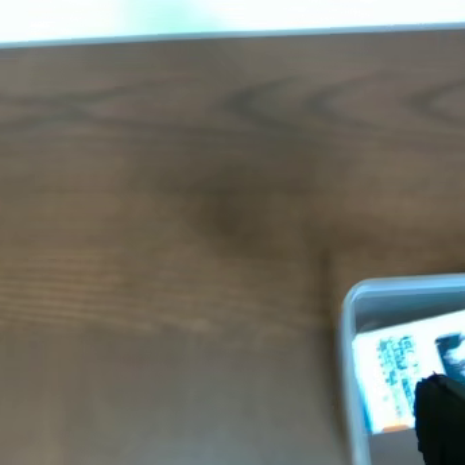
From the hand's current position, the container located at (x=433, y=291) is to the right.
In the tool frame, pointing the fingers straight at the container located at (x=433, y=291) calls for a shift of 167 mm to the right and 99 mm down.
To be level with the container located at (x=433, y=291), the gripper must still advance 199 mm.
